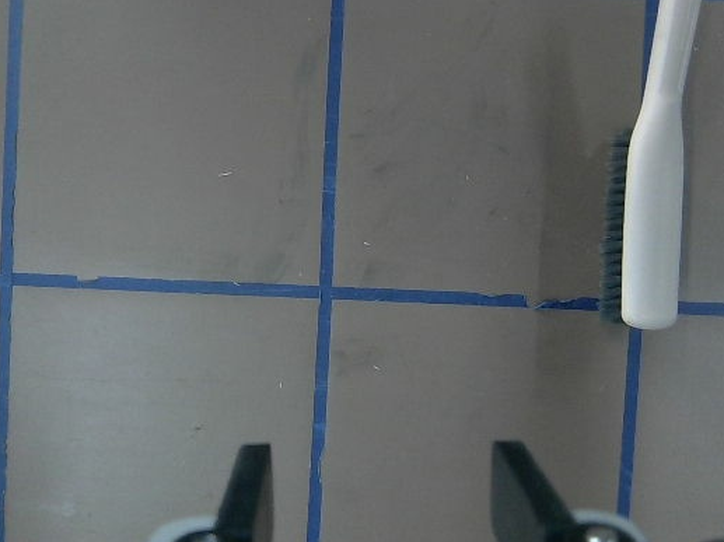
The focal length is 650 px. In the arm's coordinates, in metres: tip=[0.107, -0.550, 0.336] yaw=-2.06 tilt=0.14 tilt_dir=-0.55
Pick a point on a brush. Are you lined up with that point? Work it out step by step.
Brush: at (643, 220)
Where the gripper would land: (350, 334)
Gap right in the picture ≈ 0.196 m
Gap up in the picture ≈ 0.078 m
Picture right, in the arm's axes = (cos(yaw), sin(yaw)) = (cos(-2.06), sin(-2.06)) = (-0.470, -0.883)
Picture up, in the arm's axes = (-sin(yaw), cos(yaw)) = (0.883, -0.470)
Move = gap right * picture right + gap up * picture up = 0.196 * (-0.470, -0.883) + 0.078 * (0.883, -0.470) = (-0.023, -0.210) m
New position = tip + move = (0.107, -0.550) + (-0.023, -0.210) = (0.084, -0.760) m
Distance to move = sqrt((-0.023)^2 + (-0.210)^2) = 0.211 m
Lined up (within 0.02 m)? 0.211 >= 0.02, so no
